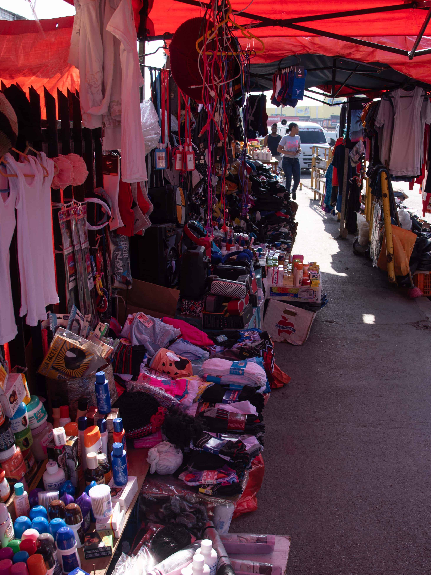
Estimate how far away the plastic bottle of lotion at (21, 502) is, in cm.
222.5
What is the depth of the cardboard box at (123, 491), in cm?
253.3
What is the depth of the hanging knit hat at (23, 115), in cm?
262.7
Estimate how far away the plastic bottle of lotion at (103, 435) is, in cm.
271.1
